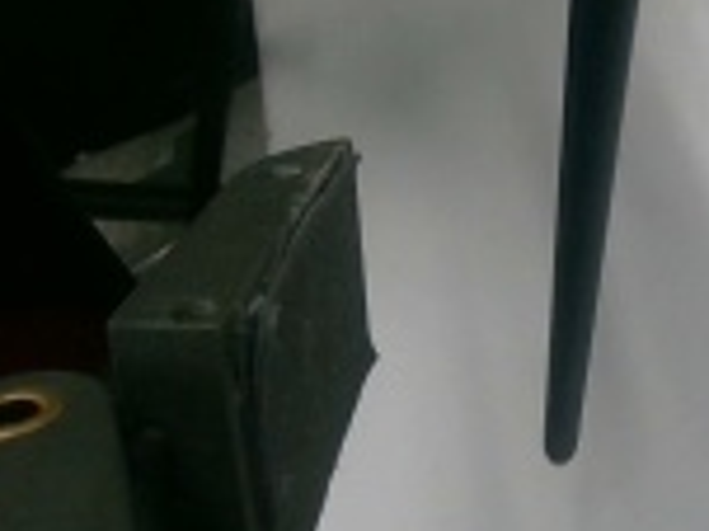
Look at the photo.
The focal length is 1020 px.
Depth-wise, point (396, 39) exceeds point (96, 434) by 9.1 in.
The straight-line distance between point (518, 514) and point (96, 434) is 5.2 in.
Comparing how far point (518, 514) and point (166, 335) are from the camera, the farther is point (518, 514).
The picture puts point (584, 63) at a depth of 3.8 in.
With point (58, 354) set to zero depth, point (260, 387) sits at -11.8 in.
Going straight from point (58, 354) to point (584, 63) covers 12.1 in.
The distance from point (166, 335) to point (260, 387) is 0.3 in.
